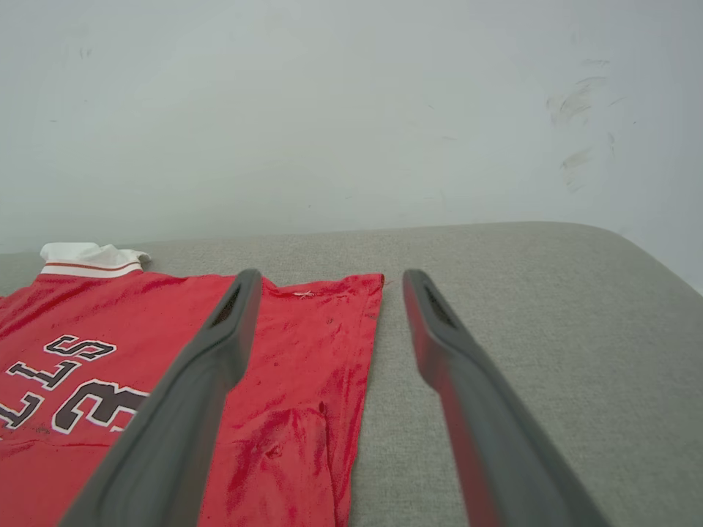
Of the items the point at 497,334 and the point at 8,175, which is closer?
the point at 497,334

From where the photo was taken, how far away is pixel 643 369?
26.4 centimetres

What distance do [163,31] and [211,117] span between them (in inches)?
5.24

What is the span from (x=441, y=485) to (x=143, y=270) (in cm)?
38.6

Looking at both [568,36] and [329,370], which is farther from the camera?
[568,36]

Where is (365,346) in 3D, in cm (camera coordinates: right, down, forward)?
(1.0, 6.2, 27.0)

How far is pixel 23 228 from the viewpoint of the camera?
2.210 feet

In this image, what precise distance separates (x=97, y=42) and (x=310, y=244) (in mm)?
460

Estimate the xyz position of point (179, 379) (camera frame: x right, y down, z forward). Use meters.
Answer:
(-0.034, 0.023, 0.067)

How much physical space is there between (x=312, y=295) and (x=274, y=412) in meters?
0.126

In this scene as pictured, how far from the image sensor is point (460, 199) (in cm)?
63.4

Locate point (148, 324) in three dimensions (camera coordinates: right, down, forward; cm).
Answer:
(-18.8, 5.6, 31.6)

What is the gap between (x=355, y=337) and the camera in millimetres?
279

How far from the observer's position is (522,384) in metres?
0.255

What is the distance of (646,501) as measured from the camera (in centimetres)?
19.3

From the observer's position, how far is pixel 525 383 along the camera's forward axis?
256 mm

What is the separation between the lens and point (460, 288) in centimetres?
34.7

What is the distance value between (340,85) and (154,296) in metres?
0.400

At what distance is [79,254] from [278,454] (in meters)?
0.330

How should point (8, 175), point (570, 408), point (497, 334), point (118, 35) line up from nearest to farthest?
point (570, 408)
point (497, 334)
point (118, 35)
point (8, 175)

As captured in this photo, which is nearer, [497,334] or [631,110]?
[497,334]

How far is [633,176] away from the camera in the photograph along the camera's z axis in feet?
2.001

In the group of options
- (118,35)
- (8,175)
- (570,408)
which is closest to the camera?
(570,408)
